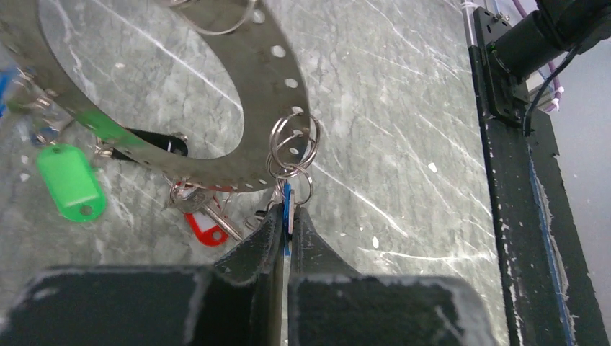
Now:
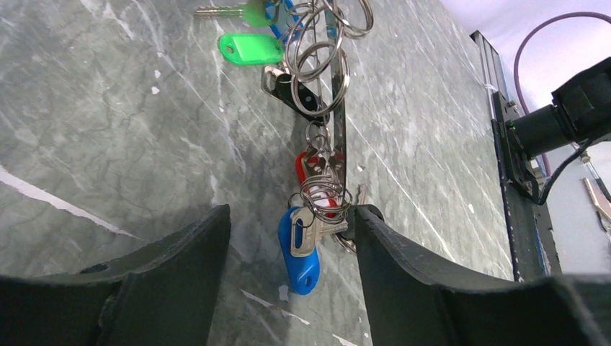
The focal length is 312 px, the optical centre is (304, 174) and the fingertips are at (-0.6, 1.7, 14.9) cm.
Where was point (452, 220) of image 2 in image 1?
[403, 190]
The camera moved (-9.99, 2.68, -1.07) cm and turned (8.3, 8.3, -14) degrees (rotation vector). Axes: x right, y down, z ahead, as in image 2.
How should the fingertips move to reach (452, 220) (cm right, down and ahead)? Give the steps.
Same point in image 1: (403, 190)
Lens distortion: small
Without the rotation = (403, 190) rotated by (-8.3, -8.3, 14) degrees = (345, 252)
Parallax in x = 345 - 452 = -107 px
Pixels from centre = 345 - 304 = 41 px
Depth = (focal length · move right - pixels from centre · move ahead) / parallax = (312 · (-9.99) - 41 · (-1.07)) / (-107) = (-3116.88 - (-43.87)) / (-107) = -3073.01 / (-107) = 28.7 cm
Right of the camera = (x - centre x) · depth / focal length = (452 - 304) · 28.7 / 312 = 13.6 cm
Down from the camera = (y - centre y) · depth / focal length = (220 - 174) · 28.7 / 312 = 4.2 cm
From the fingertips = (right, down, depth) - fingertips = (13.6, 4.2, 28.7) - (-0.6, 1.7, 14.9) = (14.2, 2.5, 13.8) cm
Between the fingers? no
